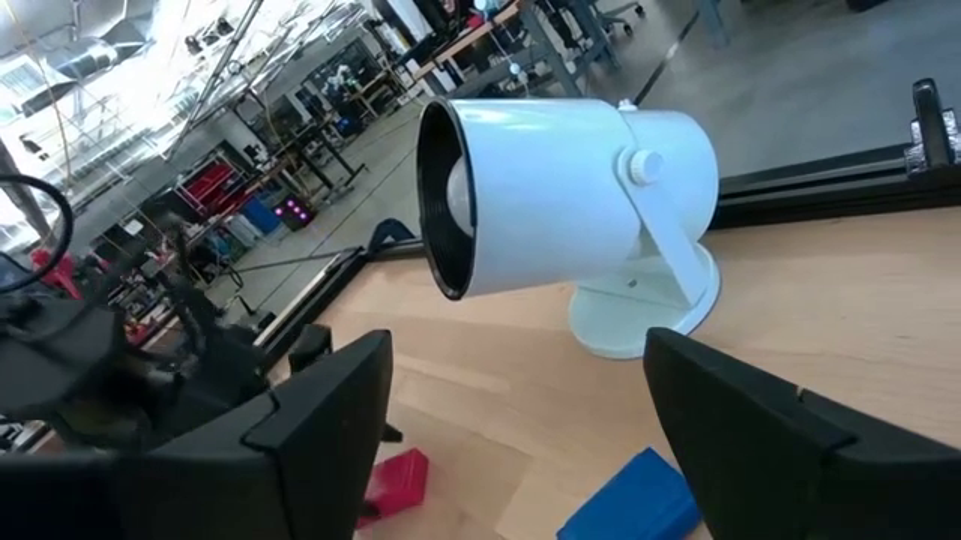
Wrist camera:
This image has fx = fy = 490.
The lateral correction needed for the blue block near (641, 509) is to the right.
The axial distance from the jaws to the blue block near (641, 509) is seven centimetres.
